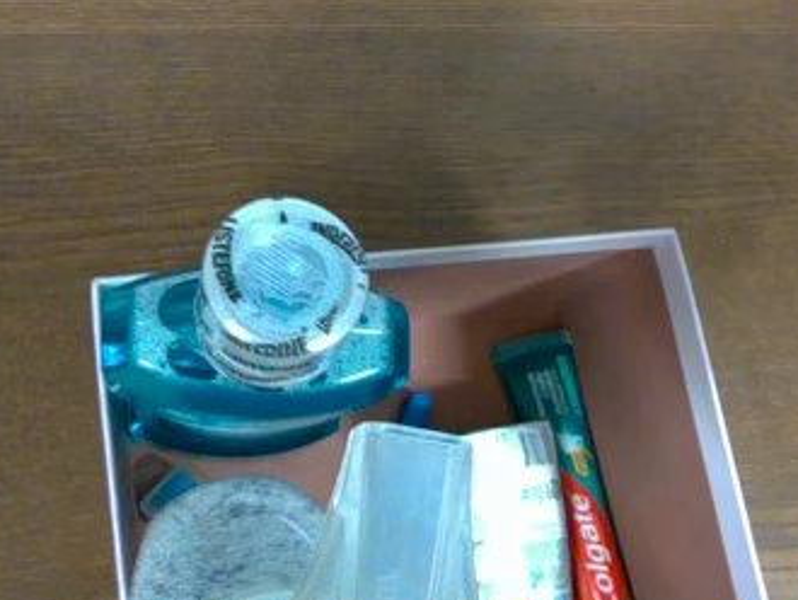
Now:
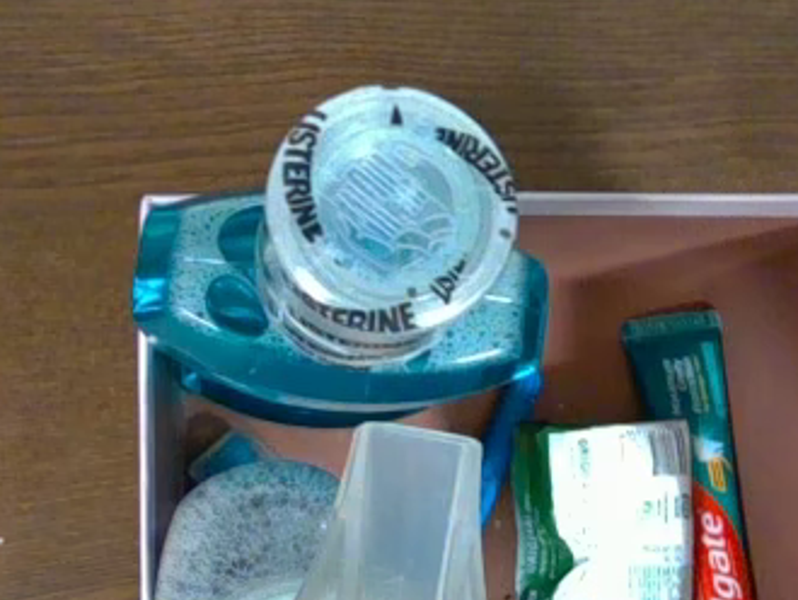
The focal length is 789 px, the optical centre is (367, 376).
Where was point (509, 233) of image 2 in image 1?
[363, 285]
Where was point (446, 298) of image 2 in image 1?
[326, 332]
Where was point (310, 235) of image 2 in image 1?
[234, 299]
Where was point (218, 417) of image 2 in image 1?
[159, 456]
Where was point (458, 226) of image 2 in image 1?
[330, 284]
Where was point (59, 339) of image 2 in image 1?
[15, 390]
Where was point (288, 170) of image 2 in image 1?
[216, 258]
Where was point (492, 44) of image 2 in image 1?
[381, 138]
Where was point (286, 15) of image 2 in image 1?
[208, 115]
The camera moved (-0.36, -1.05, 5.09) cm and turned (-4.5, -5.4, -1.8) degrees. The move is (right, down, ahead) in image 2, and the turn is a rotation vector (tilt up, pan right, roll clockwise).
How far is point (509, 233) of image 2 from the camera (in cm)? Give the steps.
Match in image 1: (363, 285)
Lens distortion: small
With the camera's turn undone = (363, 285) rotated by (4.5, 5.4, 1.8) degrees = (442, 222)
Parallax in x = 442 - 509 = -67 px
Pixels from centre = 442 - 367 = 75 px
Depth = (focal length * move right - pixels from centre * move ahead) / parallax = (789 * (-0.36) - 75 * 5.09) / (-67) = (-284.04 - 381.75) / (-67) = -665.79 / (-67) = 9.9 cm
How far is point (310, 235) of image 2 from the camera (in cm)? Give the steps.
Match in image 1: (234, 299)
Lens distortion: small
With the camera's turn undone = (234, 299) rotated by (4.5, 5.4, 1.8) degrees = (312, 234)
Parallax in x = 312 - 310 = 2 px, too small to triangulate
Depth ≈ 9.3 cm
